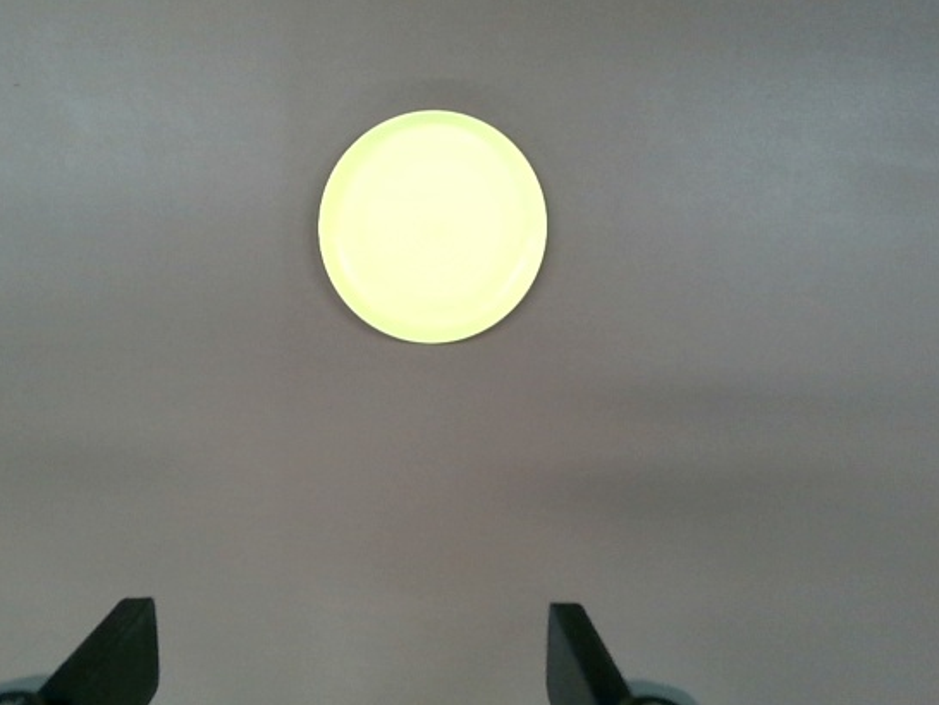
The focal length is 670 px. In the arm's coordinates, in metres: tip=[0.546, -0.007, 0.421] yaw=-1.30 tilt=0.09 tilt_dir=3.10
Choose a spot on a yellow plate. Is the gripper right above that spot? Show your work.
Yellow plate: at (430, 212)
Where the gripper would land: (399, 349)
Gap right in the image ≈ 0.028 m
Gap up in the image ≈ 0.115 m
Image right, in the arm's axes = (cos(yaw), sin(yaw)) = (cos(-1.30), sin(-1.30)) = (0.267, -0.964)
Image up, in the arm's axes = (-sin(yaw), cos(yaw)) = (0.964, 0.267)
Move = gap right × image right + gap up × image up = 0.028 × (0.267, -0.964) + 0.115 × (0.964, 0.267) = (0.118, 0.004) m
Goal = tip + move = (0.546, -0.007) + (0.118, 0.004) = (0.664, -0.003) m
Length of the move = √(0.118² + 0.004²) = 0.118 m
Lined up (within 0.02 m)? 0.118 ≥ 0.02, so no
